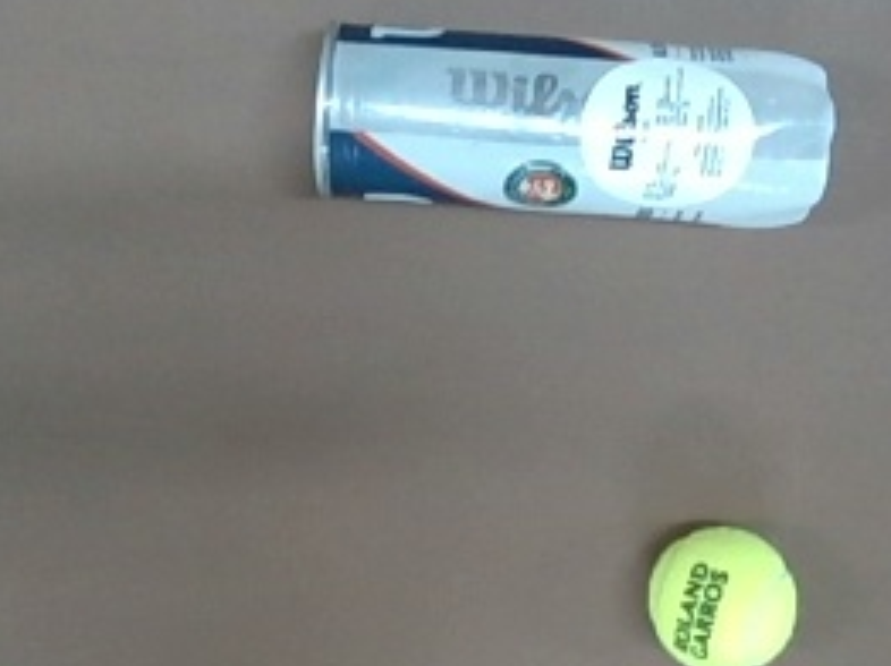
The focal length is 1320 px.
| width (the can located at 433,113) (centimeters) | 7.1 |
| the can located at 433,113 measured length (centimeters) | 20.9 |
